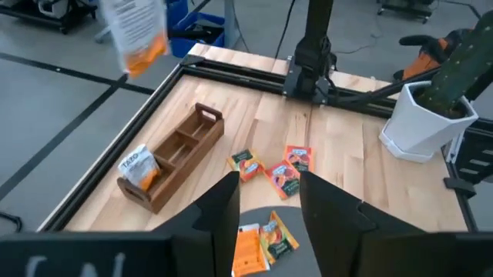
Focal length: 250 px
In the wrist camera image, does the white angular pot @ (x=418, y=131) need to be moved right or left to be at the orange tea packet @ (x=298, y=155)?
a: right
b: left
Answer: b: left
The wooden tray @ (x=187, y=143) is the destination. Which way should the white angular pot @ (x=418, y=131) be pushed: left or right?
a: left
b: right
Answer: a: left
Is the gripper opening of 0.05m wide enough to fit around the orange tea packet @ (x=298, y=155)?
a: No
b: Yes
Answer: a: No
